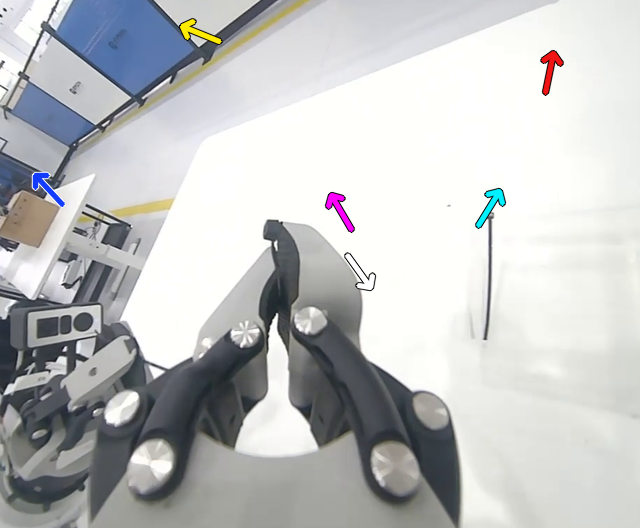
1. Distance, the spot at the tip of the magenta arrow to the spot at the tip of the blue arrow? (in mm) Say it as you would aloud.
Five thousand six hundred fifty-nine millimetres
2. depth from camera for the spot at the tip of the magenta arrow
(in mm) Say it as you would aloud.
Three hundred ninety-nine millimetres
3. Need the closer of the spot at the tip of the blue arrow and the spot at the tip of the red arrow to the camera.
The spot at the tip of the red arrow
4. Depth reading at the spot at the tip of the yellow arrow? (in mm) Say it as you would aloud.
Two thousand four hundred sixty-two millimetres
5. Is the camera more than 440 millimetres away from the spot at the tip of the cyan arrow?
No
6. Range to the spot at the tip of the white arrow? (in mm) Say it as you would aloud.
Three hundred twenty-four millimetres
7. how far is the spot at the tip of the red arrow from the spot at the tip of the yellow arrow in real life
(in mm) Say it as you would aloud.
Three thousand one hundred fifty millimetres
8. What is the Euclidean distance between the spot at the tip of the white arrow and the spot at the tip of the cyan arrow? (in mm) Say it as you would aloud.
One hundred thirty-nine millimetres
